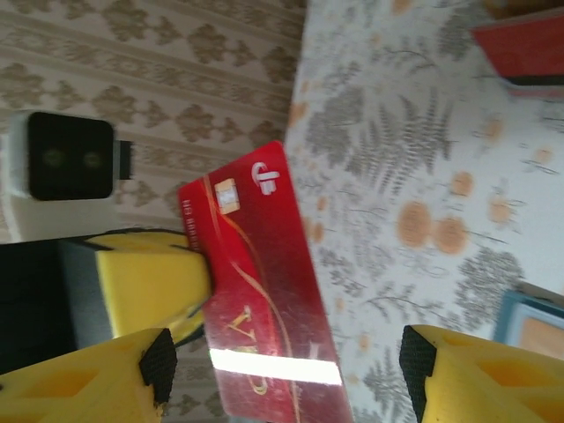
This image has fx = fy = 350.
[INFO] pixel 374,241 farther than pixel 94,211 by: 17.1 cm
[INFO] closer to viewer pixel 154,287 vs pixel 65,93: Pixel 154,287
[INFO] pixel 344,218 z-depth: 40.6 cm
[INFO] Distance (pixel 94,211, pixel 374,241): 25.6 cm
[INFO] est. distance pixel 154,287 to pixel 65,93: 56.9 cm
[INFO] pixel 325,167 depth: 46.5 cm
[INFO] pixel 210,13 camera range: 60.2 cm
